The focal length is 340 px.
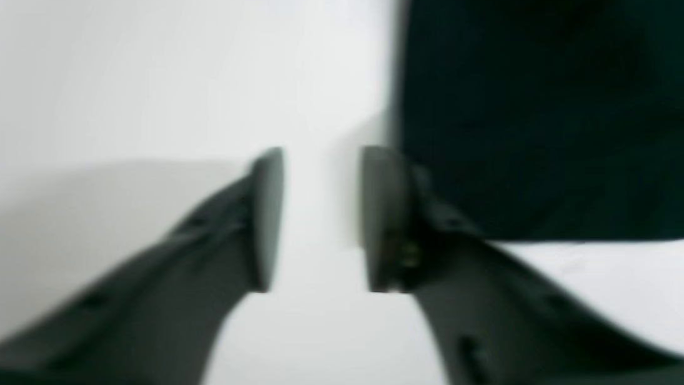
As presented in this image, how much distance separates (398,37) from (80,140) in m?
0.152

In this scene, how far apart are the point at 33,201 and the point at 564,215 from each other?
247mm

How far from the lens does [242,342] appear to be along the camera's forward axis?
6.17 inches

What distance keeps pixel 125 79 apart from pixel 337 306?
0.142 m

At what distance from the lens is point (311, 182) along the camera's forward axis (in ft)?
0.513

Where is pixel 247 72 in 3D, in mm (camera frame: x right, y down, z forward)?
(-43, -54, 153)

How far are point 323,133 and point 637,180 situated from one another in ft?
0.501

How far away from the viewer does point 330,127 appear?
15.6cm

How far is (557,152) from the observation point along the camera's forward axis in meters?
0.162

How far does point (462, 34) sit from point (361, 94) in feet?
0.179

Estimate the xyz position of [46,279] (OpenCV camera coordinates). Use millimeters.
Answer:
(-136, 40, 150)

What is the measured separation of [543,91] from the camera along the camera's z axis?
16.1 cm

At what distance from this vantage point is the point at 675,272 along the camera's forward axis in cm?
16.9

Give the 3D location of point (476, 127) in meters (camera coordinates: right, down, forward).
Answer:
(0.063, -0.030, 0.160)

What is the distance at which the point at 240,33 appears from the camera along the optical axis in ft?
0.497

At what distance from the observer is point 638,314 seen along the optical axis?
169 mm

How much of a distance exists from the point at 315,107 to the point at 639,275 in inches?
6.96

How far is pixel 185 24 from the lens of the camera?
5.90 inches
